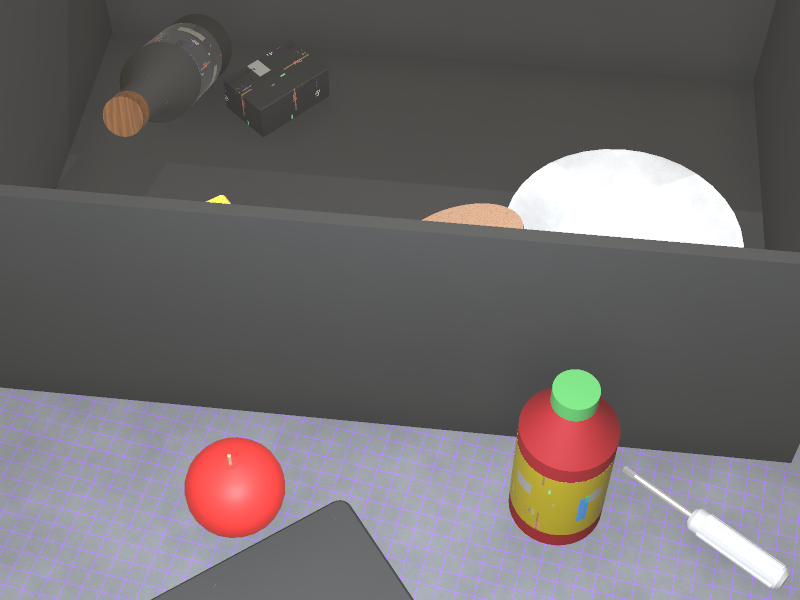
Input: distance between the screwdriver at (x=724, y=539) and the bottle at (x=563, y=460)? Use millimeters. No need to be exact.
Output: 146 mm
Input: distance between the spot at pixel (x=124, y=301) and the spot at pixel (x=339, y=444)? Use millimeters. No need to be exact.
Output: 189 mm
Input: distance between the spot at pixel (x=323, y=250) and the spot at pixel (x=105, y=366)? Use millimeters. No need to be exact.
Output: 224 mm
